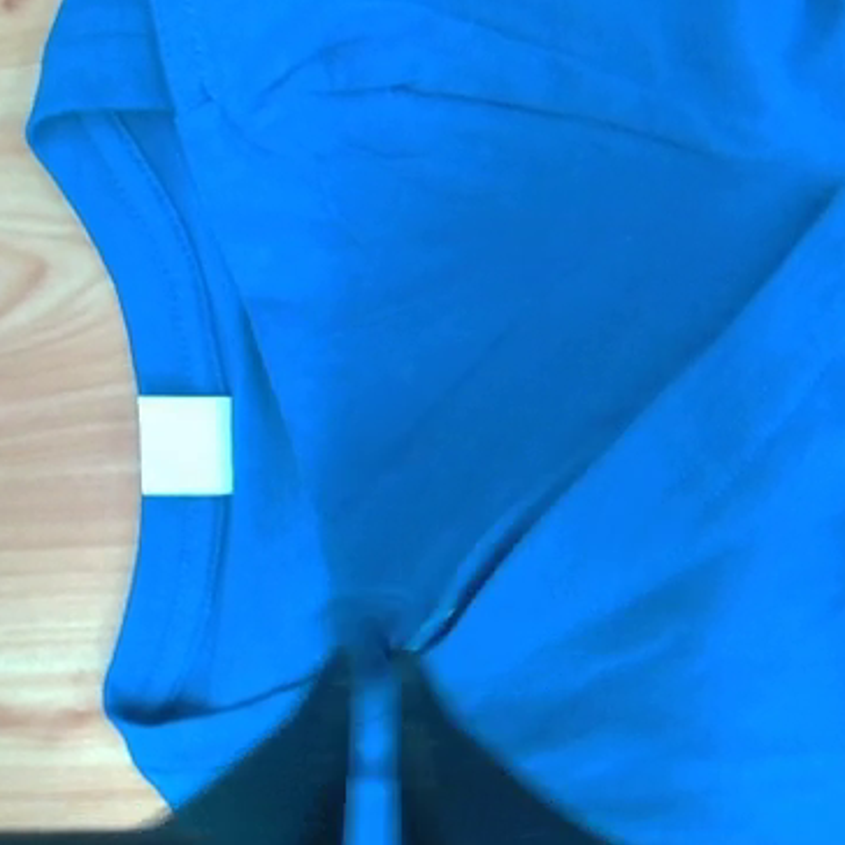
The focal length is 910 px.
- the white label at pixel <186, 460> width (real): 2.4cm.
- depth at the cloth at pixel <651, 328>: 22.6cm.
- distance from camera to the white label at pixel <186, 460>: 23.7cm.
